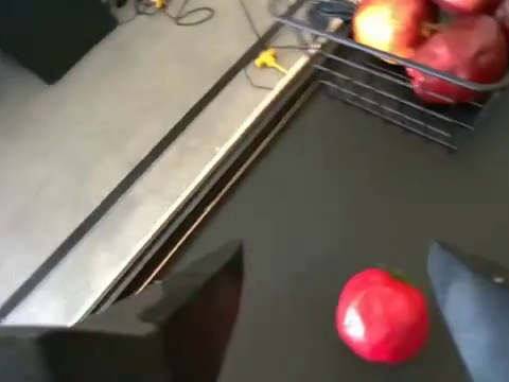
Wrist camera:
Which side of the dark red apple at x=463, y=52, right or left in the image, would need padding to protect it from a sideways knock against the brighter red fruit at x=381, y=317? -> left
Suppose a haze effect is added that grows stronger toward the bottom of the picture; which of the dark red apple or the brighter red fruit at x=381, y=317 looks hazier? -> the brighter red fruit
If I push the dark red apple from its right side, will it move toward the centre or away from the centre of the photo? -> toward the centre
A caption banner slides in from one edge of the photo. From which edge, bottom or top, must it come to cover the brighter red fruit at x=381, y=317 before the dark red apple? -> bottom
